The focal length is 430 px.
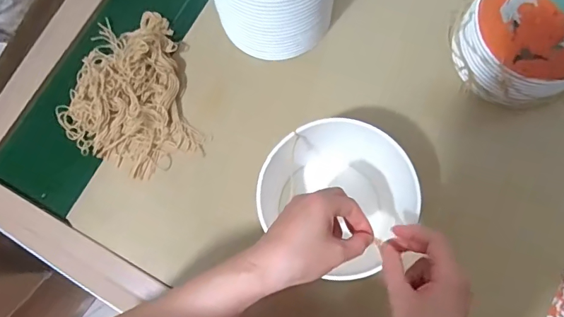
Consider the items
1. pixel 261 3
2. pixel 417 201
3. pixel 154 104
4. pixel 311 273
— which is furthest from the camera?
pixel 154 104

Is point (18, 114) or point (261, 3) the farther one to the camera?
point (18, 114)

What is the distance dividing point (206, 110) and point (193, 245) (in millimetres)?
186

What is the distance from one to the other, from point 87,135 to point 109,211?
0.114 m

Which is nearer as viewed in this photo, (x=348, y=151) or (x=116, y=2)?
(x=348, y=151)

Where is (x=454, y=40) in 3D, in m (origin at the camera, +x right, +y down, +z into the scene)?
(0.241, -0.164, 0.604)

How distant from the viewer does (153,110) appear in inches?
23.21

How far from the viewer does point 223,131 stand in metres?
0.593

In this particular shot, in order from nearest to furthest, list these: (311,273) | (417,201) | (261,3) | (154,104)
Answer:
(311,273)
(417,201)
(261,3)
(154,104)

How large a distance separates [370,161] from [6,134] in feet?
1.657

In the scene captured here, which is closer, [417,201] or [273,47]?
[417,201]

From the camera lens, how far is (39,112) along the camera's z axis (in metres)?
0.619

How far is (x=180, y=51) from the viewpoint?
2.052ft

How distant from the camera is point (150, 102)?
592 millimetres

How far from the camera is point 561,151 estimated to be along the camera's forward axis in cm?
57.3

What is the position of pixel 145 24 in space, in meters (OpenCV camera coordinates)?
(-0.198, -0.193, 0.626)

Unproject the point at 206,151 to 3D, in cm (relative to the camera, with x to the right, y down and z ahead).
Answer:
(-10.3, -0.9, 59.1)

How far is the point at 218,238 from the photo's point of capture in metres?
0.566

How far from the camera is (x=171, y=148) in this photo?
1.957 ft

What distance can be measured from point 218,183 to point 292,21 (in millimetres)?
234

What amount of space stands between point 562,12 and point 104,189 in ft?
1.883

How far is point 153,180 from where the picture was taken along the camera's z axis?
0.590 metres

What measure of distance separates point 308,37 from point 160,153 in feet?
0.849
